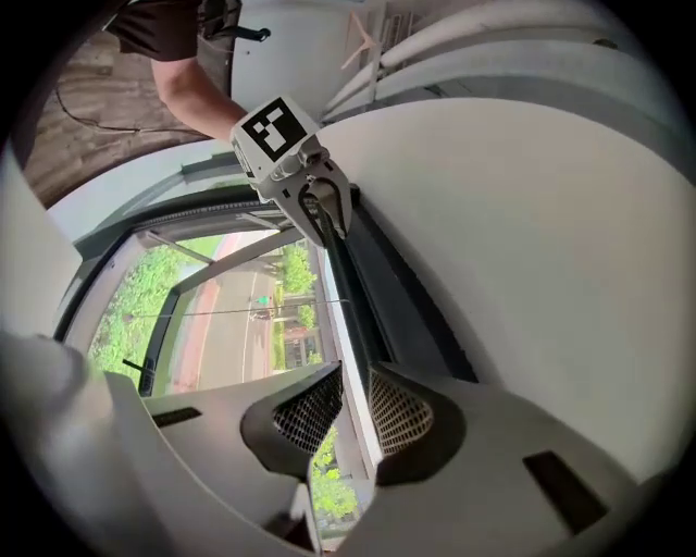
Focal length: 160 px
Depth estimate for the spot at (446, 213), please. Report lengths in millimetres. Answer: The spot at (446, 213) sits about 188 mm away.
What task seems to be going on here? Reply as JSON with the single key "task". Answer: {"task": "handling a dark bar along the edge of a window with grippers"}
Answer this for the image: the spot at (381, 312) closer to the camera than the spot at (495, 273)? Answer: No
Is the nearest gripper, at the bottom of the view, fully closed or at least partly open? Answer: Partly open
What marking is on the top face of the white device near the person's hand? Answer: A black-and-white square fiducial marker
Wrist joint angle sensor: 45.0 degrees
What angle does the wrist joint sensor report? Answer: The wrist joint sensor reports an angle of 45.0 degrees.
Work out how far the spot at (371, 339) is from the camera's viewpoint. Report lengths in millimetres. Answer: Maybe 184 mm.
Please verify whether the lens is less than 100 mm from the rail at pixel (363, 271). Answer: No
